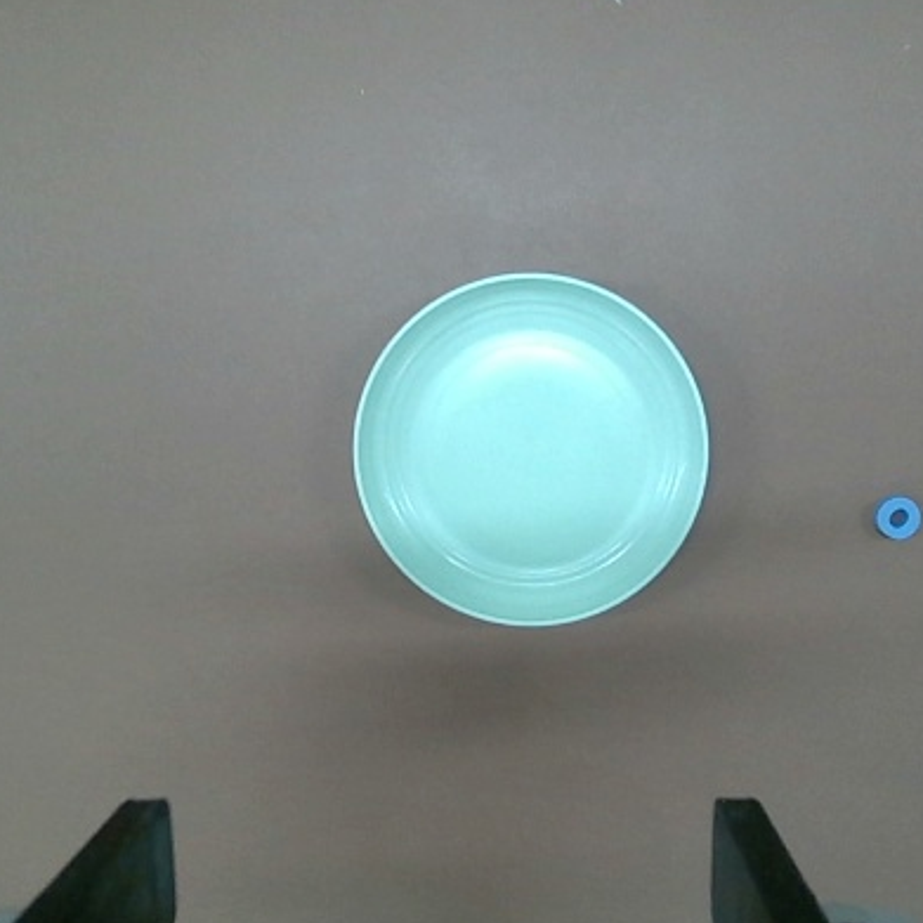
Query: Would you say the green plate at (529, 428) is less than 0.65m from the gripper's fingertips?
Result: yes
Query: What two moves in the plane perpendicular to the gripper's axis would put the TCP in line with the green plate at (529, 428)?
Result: right: 0.025m; up: 0.056m
